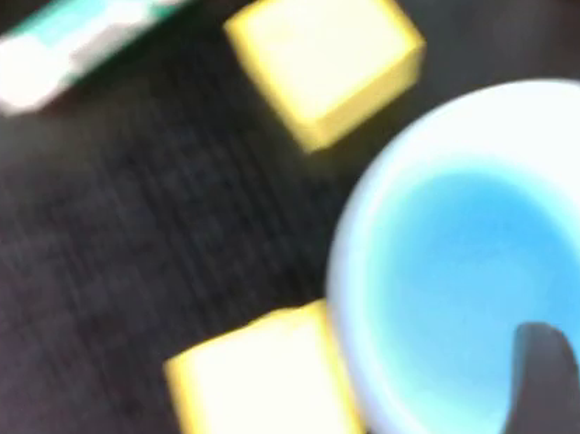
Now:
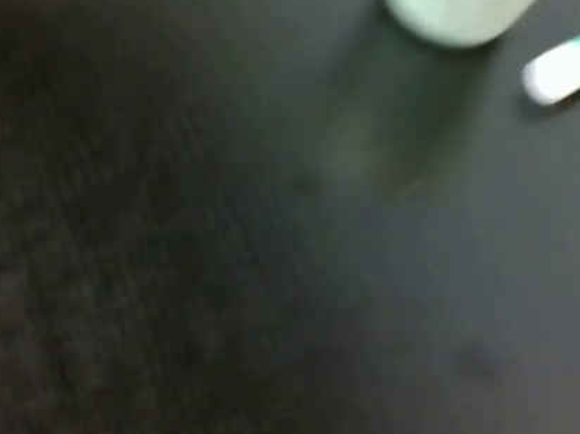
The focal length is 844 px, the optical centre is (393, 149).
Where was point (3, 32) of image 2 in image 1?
out of view
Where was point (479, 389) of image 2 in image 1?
out of view
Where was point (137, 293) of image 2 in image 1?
out of view
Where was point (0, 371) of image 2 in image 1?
out of view
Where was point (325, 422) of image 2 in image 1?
out of view
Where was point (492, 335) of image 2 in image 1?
out of view
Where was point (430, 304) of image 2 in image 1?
out of view
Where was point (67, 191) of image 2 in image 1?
out of view
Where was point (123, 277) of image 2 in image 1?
out of view
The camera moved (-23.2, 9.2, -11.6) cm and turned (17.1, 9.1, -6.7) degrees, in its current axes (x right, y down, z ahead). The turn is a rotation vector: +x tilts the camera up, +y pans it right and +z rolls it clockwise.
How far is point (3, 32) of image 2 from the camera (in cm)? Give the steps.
Same point in image 1: out of view, so can't triangulate
Depth by eye ≈ 30.2 cm
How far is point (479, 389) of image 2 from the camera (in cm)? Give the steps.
Same point in image 1: out of view, so can't triangulate
Depth by eye ≈ 27.5 cm
